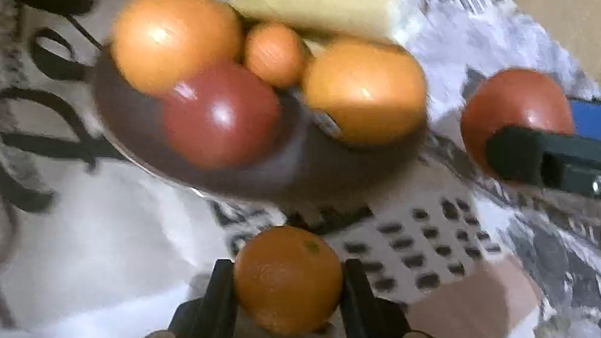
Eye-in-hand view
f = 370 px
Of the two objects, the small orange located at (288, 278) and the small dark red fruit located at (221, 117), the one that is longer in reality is the small dark red fruit.
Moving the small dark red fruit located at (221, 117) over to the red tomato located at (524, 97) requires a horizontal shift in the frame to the right.
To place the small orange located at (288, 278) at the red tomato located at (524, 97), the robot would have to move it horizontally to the right in the image.
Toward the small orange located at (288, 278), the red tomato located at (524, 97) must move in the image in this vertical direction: down.
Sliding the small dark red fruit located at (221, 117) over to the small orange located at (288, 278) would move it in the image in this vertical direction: down.
